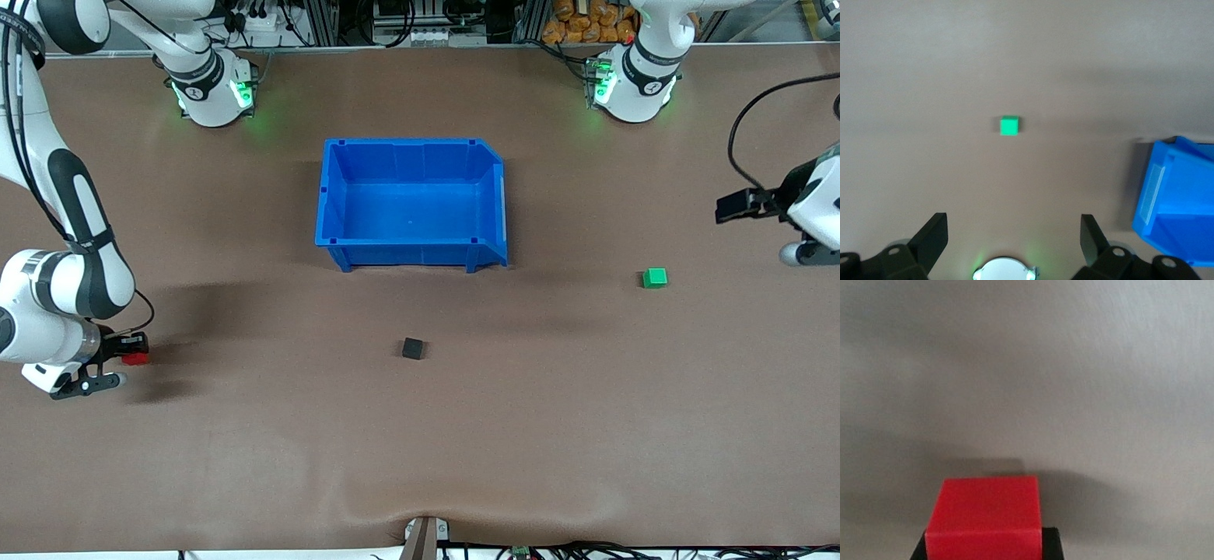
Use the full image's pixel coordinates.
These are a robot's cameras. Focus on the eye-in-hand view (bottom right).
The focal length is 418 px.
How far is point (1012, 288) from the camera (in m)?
0.15
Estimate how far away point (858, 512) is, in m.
0.17
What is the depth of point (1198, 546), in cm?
17.5
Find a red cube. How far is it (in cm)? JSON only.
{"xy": [984, 541], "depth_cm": 12.1}
